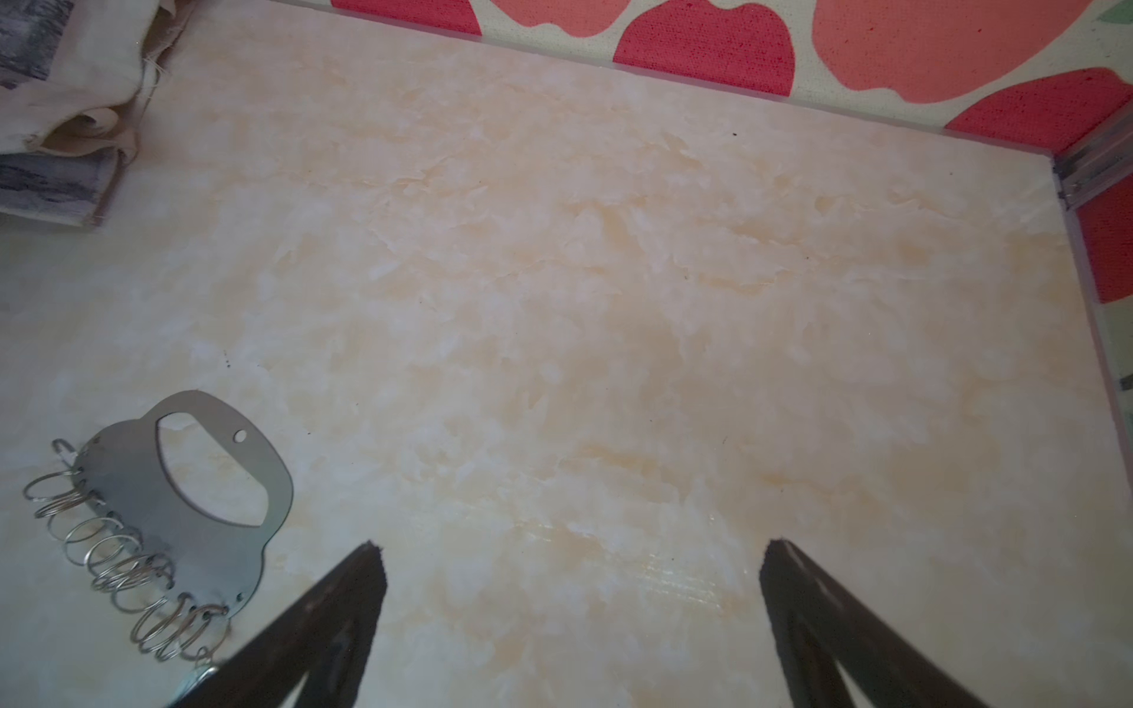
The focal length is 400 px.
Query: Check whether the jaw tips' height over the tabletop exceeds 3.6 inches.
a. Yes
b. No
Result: a
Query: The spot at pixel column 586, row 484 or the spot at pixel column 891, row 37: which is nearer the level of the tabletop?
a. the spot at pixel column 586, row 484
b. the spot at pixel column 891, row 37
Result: a
